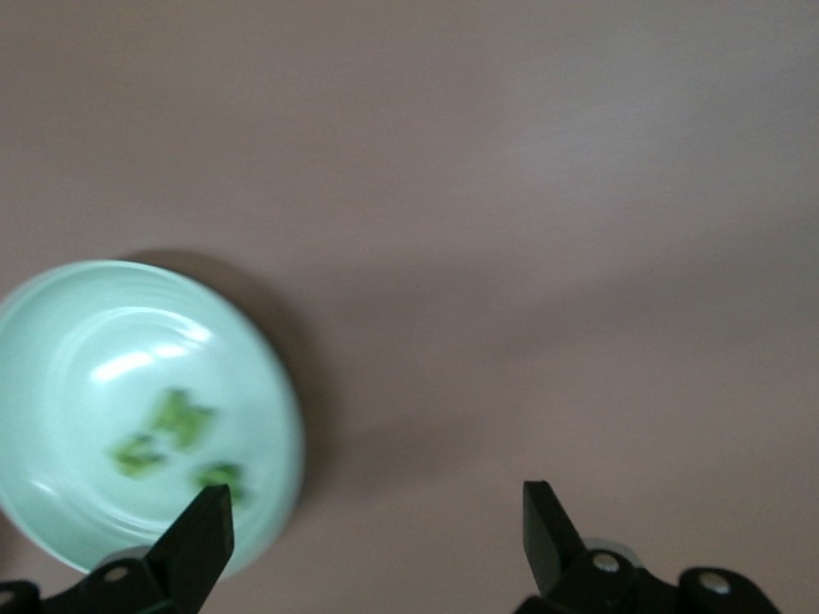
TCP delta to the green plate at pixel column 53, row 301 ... Left: 20 cm, up: 5 cm and forward: 13 cm
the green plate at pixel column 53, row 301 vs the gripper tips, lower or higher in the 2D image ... Higher
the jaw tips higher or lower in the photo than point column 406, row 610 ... Higher
